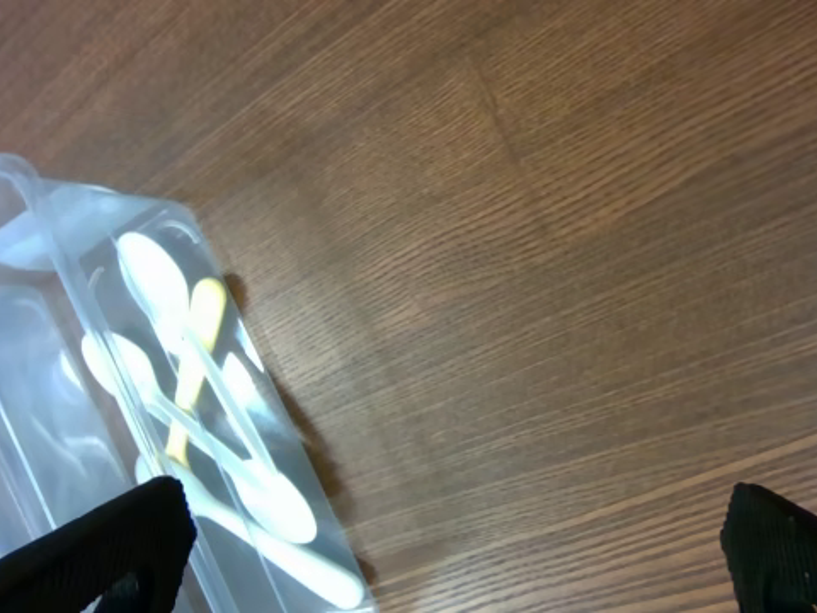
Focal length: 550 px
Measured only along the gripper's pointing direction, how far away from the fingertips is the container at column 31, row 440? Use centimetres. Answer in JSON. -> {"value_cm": 23.6}
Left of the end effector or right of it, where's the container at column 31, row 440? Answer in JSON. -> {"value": "left"}
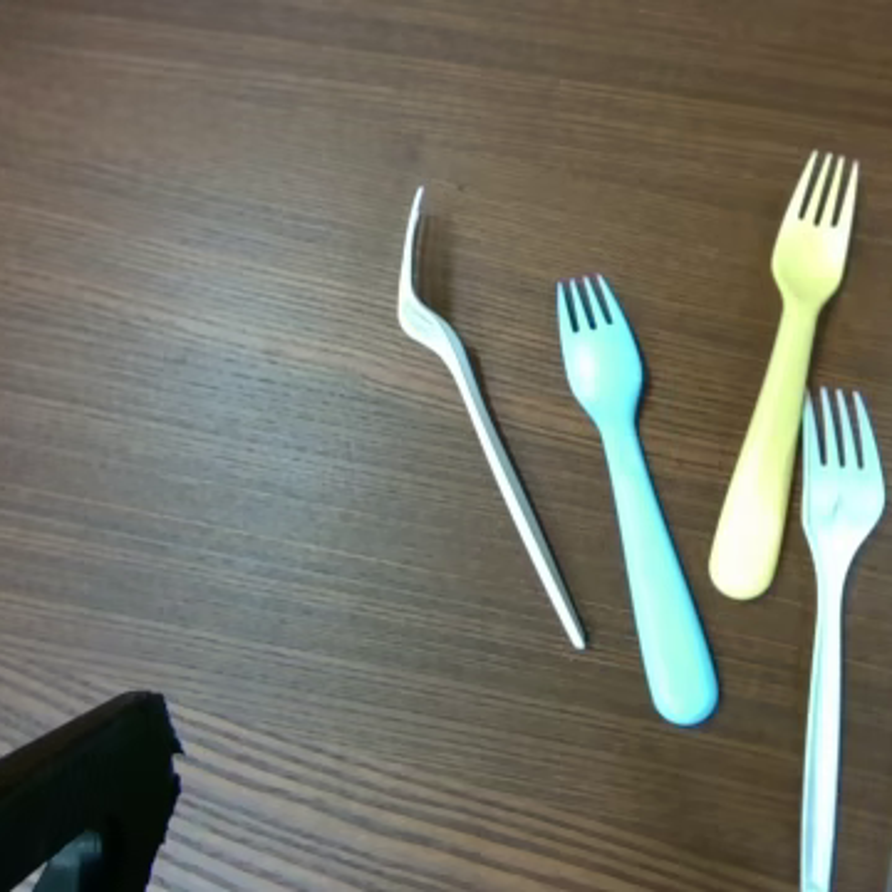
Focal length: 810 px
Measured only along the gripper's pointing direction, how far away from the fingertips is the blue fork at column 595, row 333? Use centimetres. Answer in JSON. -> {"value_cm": 19.5}
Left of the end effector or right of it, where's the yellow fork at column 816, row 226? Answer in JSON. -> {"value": "right"}
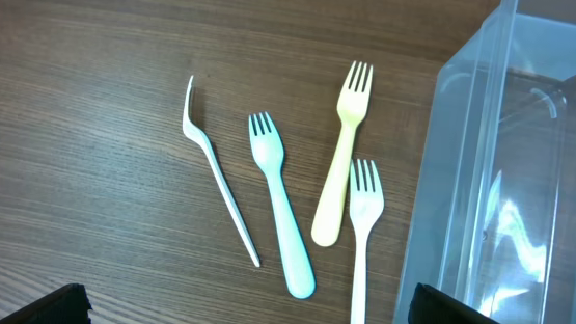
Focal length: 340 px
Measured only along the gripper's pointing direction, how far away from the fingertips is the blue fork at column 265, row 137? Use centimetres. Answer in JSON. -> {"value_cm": 19.6}
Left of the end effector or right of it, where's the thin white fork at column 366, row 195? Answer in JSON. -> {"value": "right"}
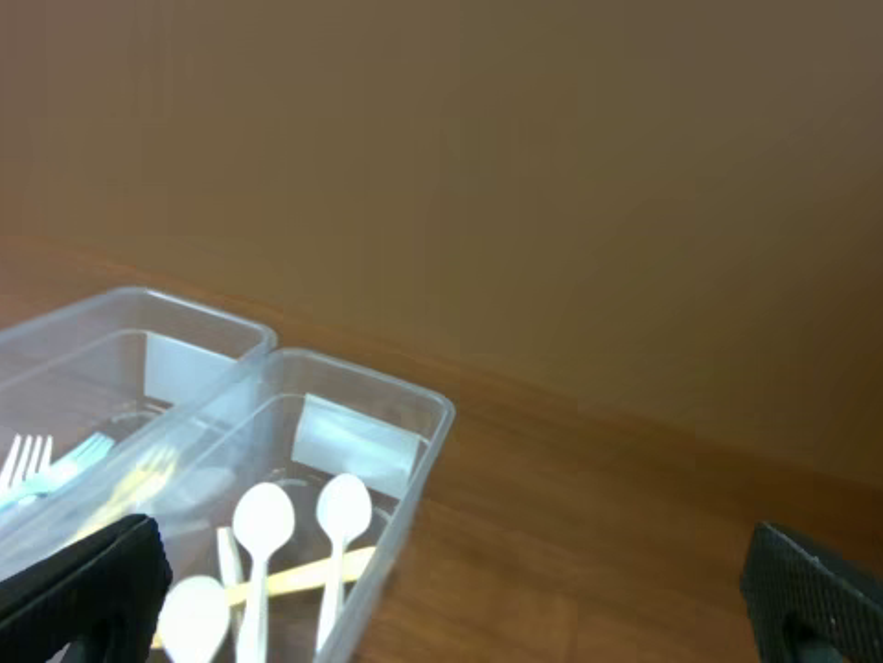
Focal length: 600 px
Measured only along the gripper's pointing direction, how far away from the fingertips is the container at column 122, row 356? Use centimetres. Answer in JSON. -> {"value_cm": 32.0}
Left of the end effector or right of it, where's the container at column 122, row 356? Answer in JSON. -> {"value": "left"}
